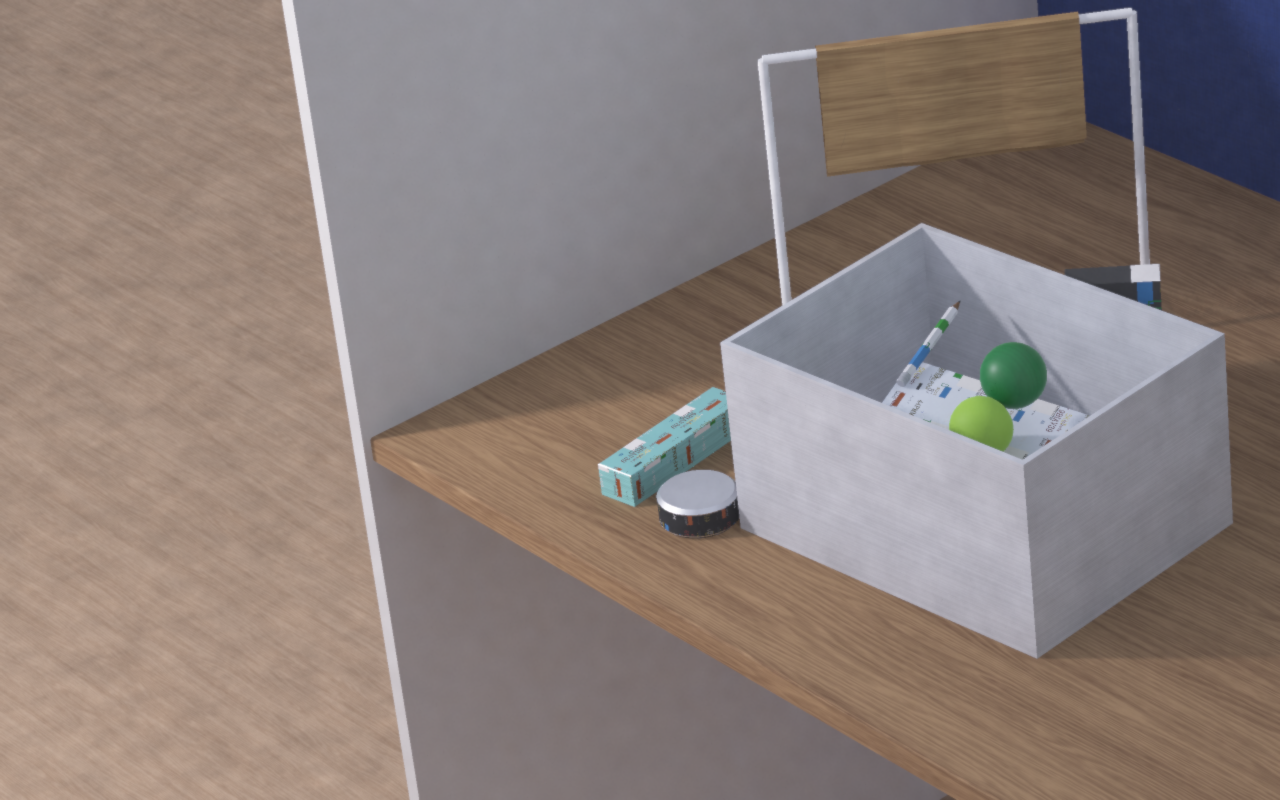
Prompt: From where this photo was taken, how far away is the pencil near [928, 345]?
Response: 4.53 m

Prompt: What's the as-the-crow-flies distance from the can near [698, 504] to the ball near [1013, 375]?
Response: 0.37 m

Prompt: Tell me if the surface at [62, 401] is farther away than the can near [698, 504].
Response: yes

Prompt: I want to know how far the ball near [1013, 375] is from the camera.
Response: 4.39 m

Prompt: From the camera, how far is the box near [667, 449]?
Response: 4.65 m

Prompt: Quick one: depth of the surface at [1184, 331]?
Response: 4.40 m

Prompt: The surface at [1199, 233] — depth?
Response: 5.00 m

